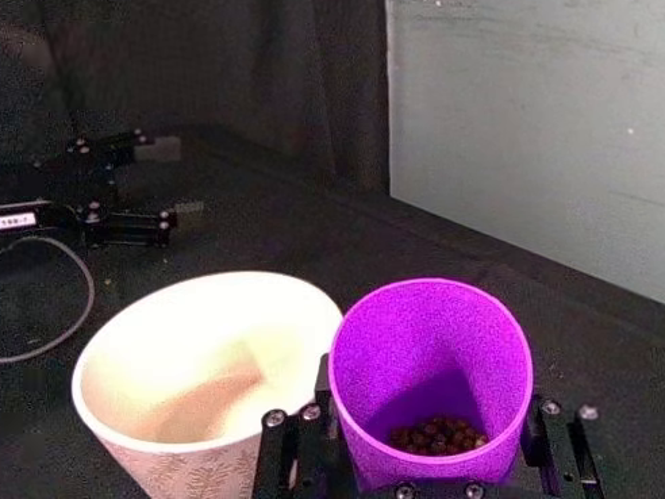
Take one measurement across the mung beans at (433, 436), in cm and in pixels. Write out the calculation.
Real size ~ 3.0 cm
Edge pixels: (389, 436), (485, 436)
Apparent size = 485 - 389 = 96 px
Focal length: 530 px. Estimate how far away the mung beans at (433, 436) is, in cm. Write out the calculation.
Depth = focal length * real size / apparent size = 530 * 3.0 / 96 = 16.6 cm
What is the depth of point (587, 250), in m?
0.79
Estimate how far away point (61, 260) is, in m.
0.49
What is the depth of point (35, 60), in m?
0.72
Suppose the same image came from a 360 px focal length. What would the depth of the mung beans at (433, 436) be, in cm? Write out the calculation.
Depth = focal length * real size / apparent size = 360 * 3.0 / 96 = 11.2 cm
